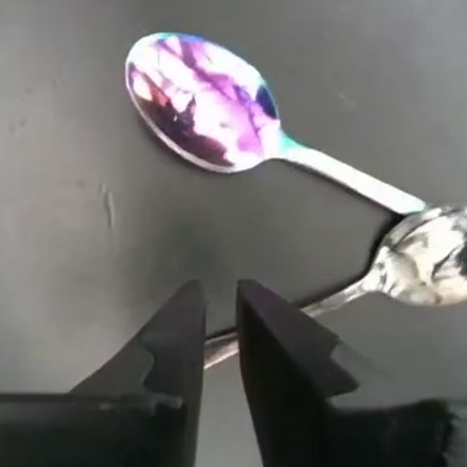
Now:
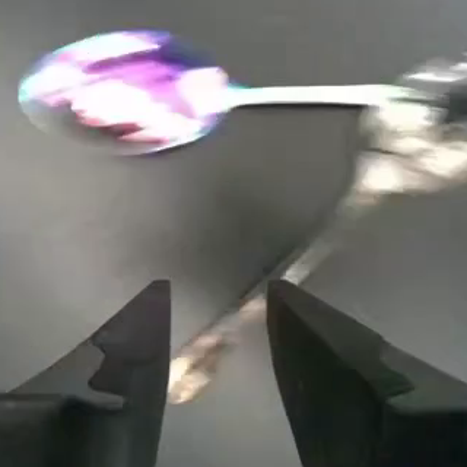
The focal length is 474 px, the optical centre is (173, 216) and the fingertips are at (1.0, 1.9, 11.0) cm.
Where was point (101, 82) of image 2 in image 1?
[206, 92]
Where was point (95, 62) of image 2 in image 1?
[211, 71]
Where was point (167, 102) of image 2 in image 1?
[237, 132]
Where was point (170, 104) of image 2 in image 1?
[238, 134]
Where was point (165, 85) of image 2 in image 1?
[244, 116]
